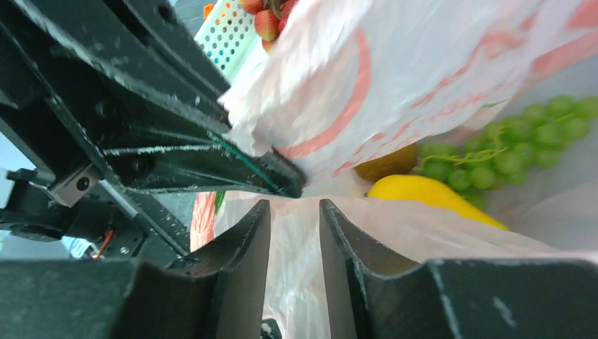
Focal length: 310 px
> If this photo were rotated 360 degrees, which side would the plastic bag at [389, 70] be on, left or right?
Right.
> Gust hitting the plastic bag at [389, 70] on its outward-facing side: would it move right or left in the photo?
Left.
